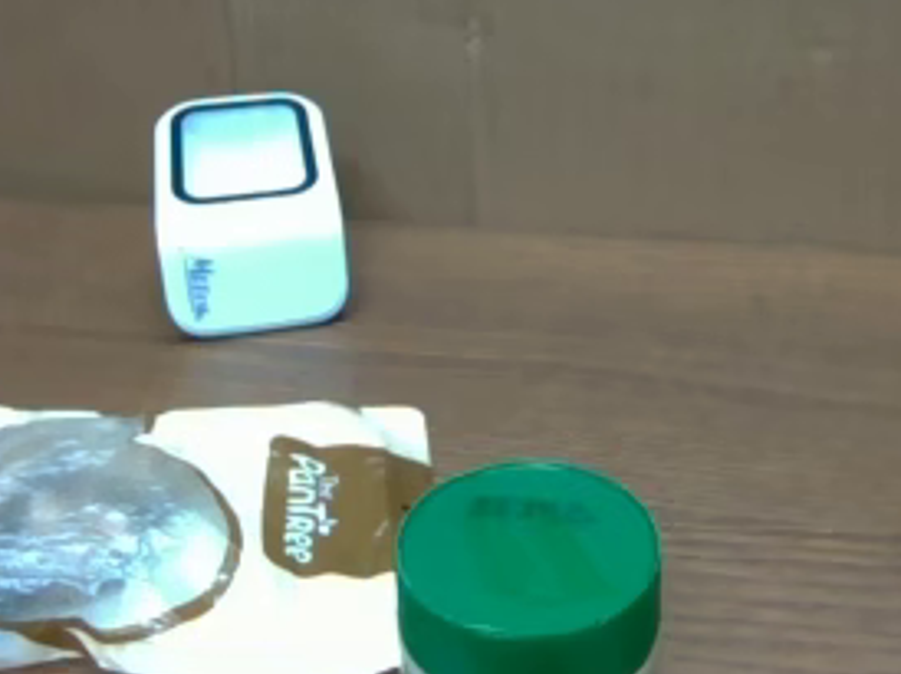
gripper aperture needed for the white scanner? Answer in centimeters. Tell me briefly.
Close to 8.8cm.
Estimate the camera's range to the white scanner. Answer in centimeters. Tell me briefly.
52.6cm or so.
